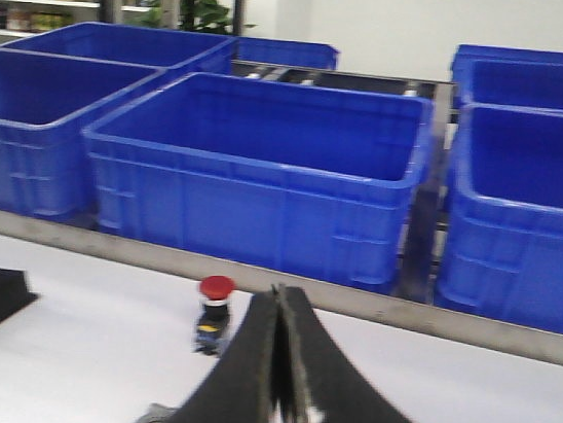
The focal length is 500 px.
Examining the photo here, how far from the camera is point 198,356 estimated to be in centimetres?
53.8

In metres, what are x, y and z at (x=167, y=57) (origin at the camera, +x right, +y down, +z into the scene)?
(-0.281, -0.382, 1.236)

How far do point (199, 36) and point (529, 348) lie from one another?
95.7 centimetres

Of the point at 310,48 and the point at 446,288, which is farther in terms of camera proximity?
the point at 310,48

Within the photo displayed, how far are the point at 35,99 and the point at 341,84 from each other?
767mm

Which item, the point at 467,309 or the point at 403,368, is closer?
the point at 403,368

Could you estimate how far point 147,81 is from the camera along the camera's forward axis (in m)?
0.846

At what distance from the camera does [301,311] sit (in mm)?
102

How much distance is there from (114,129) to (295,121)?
31.4 centimetres

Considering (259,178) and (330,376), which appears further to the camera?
(259,178)

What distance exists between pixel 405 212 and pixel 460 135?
16.8 cm

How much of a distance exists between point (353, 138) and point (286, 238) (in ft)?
0.992

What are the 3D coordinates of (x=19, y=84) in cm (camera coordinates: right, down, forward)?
(-53.6, -25.8, 101.9)

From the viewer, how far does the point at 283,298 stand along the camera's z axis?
0.353 feet

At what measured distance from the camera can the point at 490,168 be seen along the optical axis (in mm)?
812

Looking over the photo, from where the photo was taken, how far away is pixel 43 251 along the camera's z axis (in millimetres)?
716

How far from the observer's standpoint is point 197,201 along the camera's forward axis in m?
0.639

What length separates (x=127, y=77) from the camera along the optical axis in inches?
36.64

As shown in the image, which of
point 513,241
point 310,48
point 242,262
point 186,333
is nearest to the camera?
point 513,241

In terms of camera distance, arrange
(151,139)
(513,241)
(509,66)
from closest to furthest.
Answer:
(513,241) → (151,139) → (509,66)

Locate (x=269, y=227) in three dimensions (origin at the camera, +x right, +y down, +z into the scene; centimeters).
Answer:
(-1.5, 2.0, 62.5)

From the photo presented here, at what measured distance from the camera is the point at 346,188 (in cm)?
56.4
